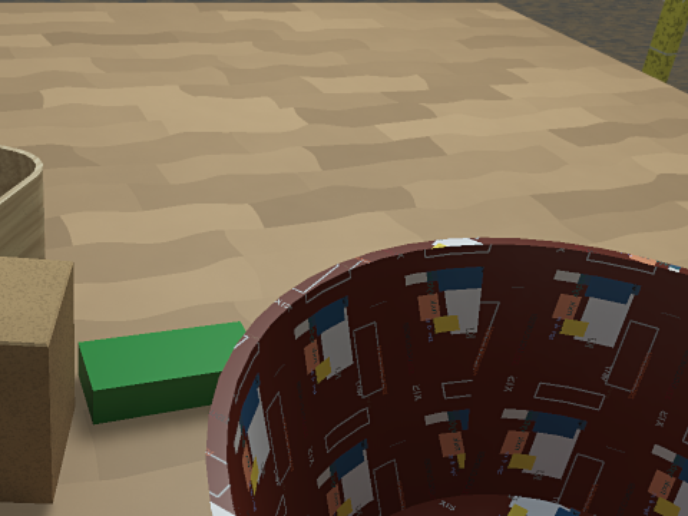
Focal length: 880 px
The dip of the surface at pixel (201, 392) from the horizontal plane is 90 deg.
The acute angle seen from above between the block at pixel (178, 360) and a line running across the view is 25 deg.
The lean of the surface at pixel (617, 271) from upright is 15 deg.
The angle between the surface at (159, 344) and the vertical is 90 deg.
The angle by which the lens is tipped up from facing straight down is 60 deg.
